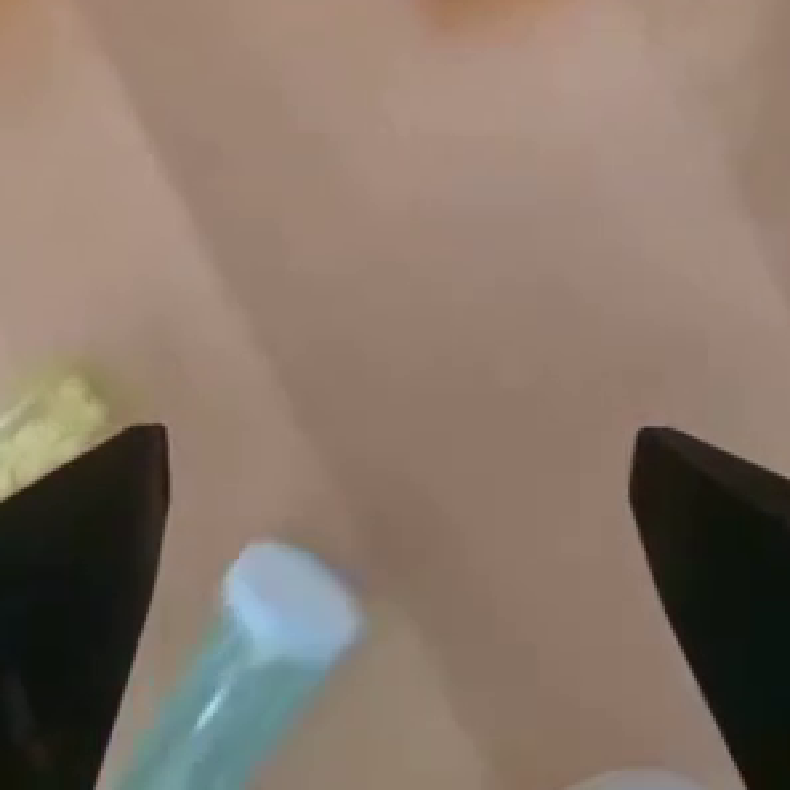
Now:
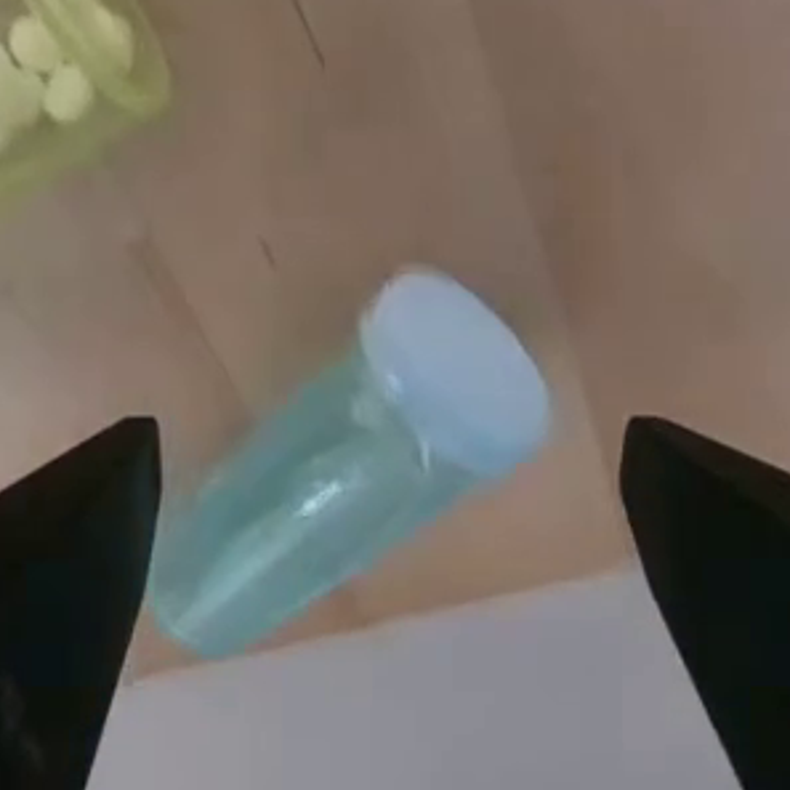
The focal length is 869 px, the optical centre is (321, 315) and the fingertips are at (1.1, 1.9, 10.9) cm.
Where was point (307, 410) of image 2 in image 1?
[198, 672]
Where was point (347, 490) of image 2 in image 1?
[226, 698]
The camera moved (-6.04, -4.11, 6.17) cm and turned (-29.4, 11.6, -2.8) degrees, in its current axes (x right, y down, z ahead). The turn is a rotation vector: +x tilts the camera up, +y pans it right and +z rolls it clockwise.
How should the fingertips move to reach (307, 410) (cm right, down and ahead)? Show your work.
Match in image 1: (198, 672)
Lens distortion: small
Corrected for the turn = (198, 672) rotated by (29.4, -11.6, 2.8) degrees = (16, 201)
Shift in x = 16 − 307 = -291 px
Pixels from centre = 16 − 321 = -305 px
Depth = (focal length × move right − pixels from centre × move ahead) ÷ shift = (869 × (-6.04) − (-305) × 6.17) ÷ (-291) = (-5248.76 − (-1881.85)) ÷ (-291) = -3366.91 ÷ (-291) = 11.6 cm
Right of the camera = (x − centre x) × depth ÷ focal length = (307 − 321) × 11.6 ÷ 869 = -0.2 cm
Down from the camera = (y − centre y) × depth ÷ focal length = (410 − 315) × 11.6 ÷ 869 = 1.3 cm
Offset = (right, down, depth) − fingertips = (-0.2, 1.3, 11.6) − (1.1, 1.9, 10.9) = (-1.3, -0.6, 0.7) cm
If I closed now, would that point be between the fingertips? maybe
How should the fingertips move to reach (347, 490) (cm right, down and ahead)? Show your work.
Match in image 1: (226, 698)
Lens distortion: small
Corrected for the turn = (226, 698) rotated by (29.4, -11.6, 2.8) degrees = (46, 225)
Shift in x = 46 − 347 = -301 px
Pixels from centre = 46 − 321 = -275 px
Depth = (focal length × move right − pixels from centre × move ahead) ÷ shift = (869 × (-6.04) − (-275) × 6.17) ÷ (-301) = (-5248.76 − (-1696.75)) ÷ (-301) = -3552.01 ÷ (-301) = 11.8 cm
Right of the camera = (x − centre x) × depth ÷ focal length = (347 − 321) × 11.8 ÷ 869 = 0.4 cm
Down from the camera = (y − centre y) × depth ÷ focal length = (490 − 315) × 11.8 ÷ 869 = 2.4 cm
Offset = (right, down, depth) − fingertips = (0.4, 2.4, 11.8) − (1.1, 1.9, 10.9) = (-0.7, 0.5, 0.9) cm
If I closed now, would that point be between the fingertips? maybe
